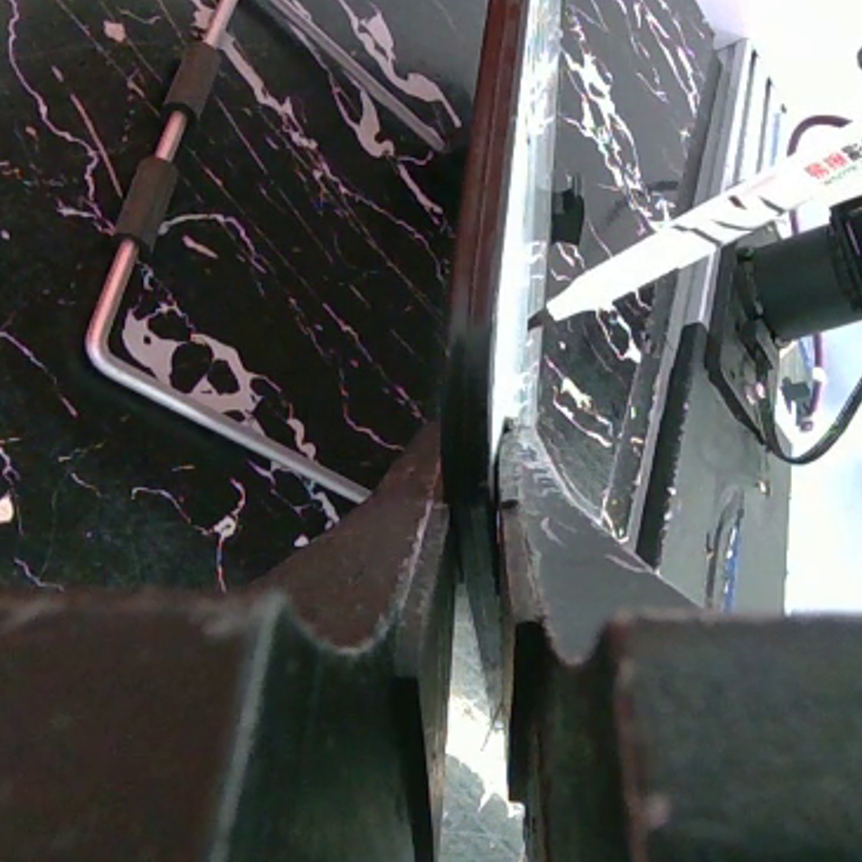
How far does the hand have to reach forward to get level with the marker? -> Roughly 6.5 centimetres ahead of the tips.
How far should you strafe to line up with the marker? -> It's 5.7 centimetres to the right.
